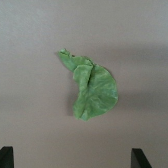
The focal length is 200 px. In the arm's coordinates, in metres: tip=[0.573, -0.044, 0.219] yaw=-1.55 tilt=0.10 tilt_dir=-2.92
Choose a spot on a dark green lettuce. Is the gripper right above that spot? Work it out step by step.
Dark green lettuce: pixel (91, 87)
Spot straight below the gripper: (77, 93)
Gap right in the image ≈ 0.027 m
Gap up in the image ≈ 0.010 m
Image right, in the arm's axes = (cos(yaw), sin(yaw)) = (cos(-1.55), sin(-1.55)) = (0.021, -1.000)
Image up, in the arm's axes = (-sin(yaw), cos(yaw)) = (1.000, 0.021)
Move = gap right × image right + gap up × image up = 0.027 × (0.021, -1.000) + 0.010 × (1.000, 0.021) = (0.011, -0.027) m
Target = tip + move = (0.573, -0.044) + (0.011, -0.027) = (0.584, -0.071) m
Length of the move = √(0.011² + (-0.027)²) = 0.029 m
Lined up (within 0.02 m)? 0.029 ≥ 0.02, so no
